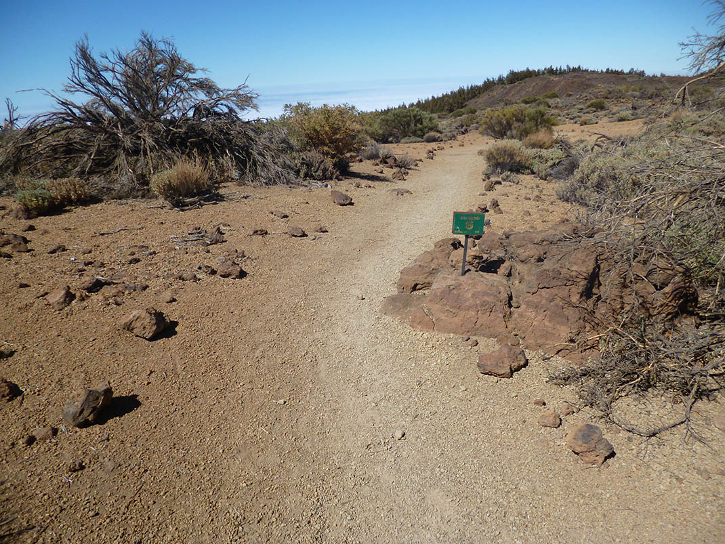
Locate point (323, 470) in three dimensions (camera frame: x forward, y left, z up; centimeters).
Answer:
(301, 30, -152)

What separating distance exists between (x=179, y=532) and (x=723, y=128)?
33.8 feet

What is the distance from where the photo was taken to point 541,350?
13.5 ft

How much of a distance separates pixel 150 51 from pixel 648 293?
40.6 ft

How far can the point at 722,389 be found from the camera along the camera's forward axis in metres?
3.29

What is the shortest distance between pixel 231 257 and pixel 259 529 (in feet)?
15.0

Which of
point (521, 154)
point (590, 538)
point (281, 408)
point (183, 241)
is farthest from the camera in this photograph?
point (521, 154)

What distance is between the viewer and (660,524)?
244cm

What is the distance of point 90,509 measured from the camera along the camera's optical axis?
2443 mm

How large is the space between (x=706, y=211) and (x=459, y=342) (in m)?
2.47

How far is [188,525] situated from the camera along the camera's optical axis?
8.17 ft

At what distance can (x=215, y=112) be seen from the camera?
11.2 meters

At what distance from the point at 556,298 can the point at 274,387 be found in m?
3.01

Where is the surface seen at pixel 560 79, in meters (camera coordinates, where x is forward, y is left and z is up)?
(44.88, -22.60, 21.94)

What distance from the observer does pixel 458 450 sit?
3.18 metres

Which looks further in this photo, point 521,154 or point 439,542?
point 521,154

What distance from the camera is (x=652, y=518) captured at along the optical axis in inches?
97.4

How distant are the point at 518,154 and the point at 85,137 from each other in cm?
1288

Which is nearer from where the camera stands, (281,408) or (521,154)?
(281,408)

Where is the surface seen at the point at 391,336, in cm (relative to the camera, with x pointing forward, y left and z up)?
(469, -35, -77)

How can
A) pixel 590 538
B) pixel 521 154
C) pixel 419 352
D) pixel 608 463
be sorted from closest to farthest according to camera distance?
1. pixel 590 538
2. pixel 608 463
3. pixel 419 352
4. pixel 521 154

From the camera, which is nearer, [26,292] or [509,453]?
[509,453]

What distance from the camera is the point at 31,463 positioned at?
8.62ft
